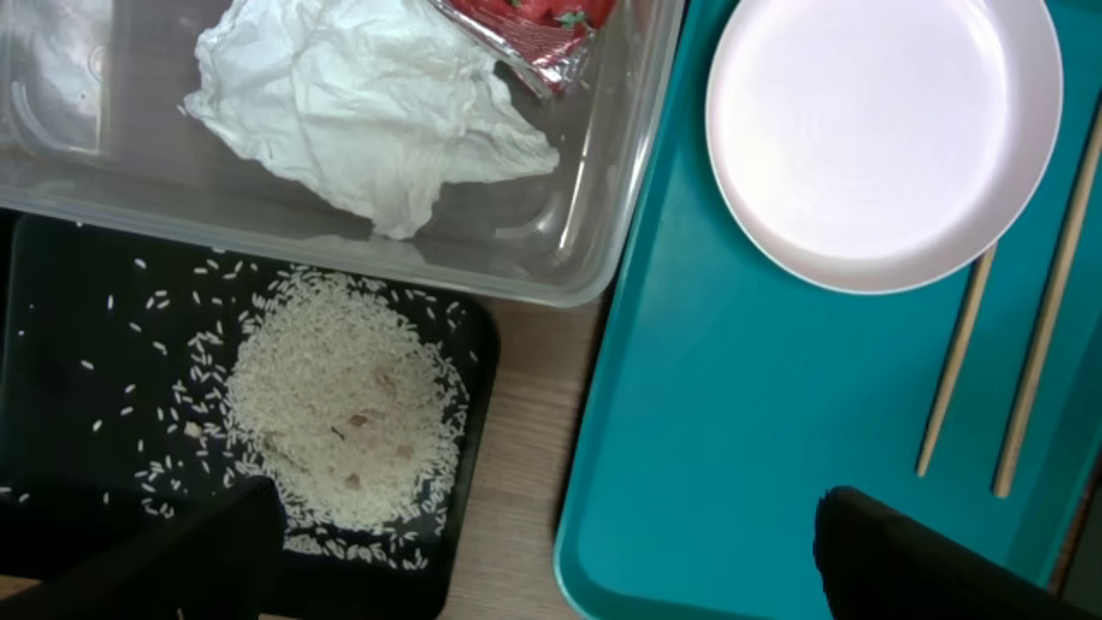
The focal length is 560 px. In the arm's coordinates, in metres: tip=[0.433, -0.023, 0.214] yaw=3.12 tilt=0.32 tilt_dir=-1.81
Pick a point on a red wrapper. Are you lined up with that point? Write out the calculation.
Red wrapper: pixel (538, 31)
Going straight down, the gripper lands at: (522, 317)
Offset right in the picture ≈ 0.005 m
Offset up in the picture ≈ 0.138 m
Picture right, in the arm's axes = (cos(yaw), sin(yaw)) = (cos(3.12), sin(3.12)) = (-1.000, 0.022)
Picture up, in the arm's axes = (-sin(yaw), cos(yaw)) = (-0.022, -1.000)
Move = offset right · picture right + offset up · picture up = 0.005 · (-1.000, 0.022) + 0.138 · (-0.022, -1.000) = (-0.008, -0.138) m
Target = tip + move = (0.433, -0.023) + (-0.008, -0.138) = (0.425, -0.161) m
Length of the move = √((-0.008)² + (-0.138)²) = 0.138 m
Lined up (within 0.02 m)? 0.138 ≥ 0.02, so no
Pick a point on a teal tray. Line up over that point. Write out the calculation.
Teal tray: pixel (767, 376)
Going straight down, the gripper lands at: (522, 317)
Offset right in the picture ≈ 0.142 m
Offset up in the picture ≈ -0.033 m
Picture right, in the arm's axes = (cos(yaw), sin(yaw)) = (cos(3.12), sin(3.12)) = (-1.000, 0.022)
Picture up, in the arm's axes = (-sin(yaw), cos(yaw)) = (-0.022, -1.000)
Move = offset right · picture right + offset up · picture up = 0.142 · (-1.000, 0.022) + (-0.033) · (-0.022, -1.000) = (-0.141, 0.036) m
Target = tip + move = (0.433, -0.023) + (-0.141, 0.036) = (0.292, 0.013) m
Length of the move = √((-0.141)² + 0.036²) = 0.146 m
Lined up to begin with (within 0.02 m)? 0.146 ≥ 0.02, so no
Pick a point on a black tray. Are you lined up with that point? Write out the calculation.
Black tray: pixel (66, 465)
Going straight down, the gripper lands at: (522, 317)
Offset right in the picture ≈ -0.253 m
Offset up in the picture ≈ -0.084 m
Picture right, in the arm's axes = (cos(yaw), sin(yaw)) = (cos(3.12), sin(3.12)) = (-1.000, 0.022)
Picture up, in the arm's axes = (-sin(yaw), cos(yaw)) = (-0.022, -1.000)
Move = offset right · picture right + offset up · picture up = -0.253 · (-1.000, 0.022) + (-0.084) · (-0.022, -1.000) = (0.255, 0.078) m
Target = tip + move = (0.433, -0.023) + (0.255, 0.078) = (0.688, 0.055) m
Length of the move = √(0.255² + 0.078²) = 0.267 m
Lined up (within 0.02 m)? 0.267 ≥ 0.02, so no
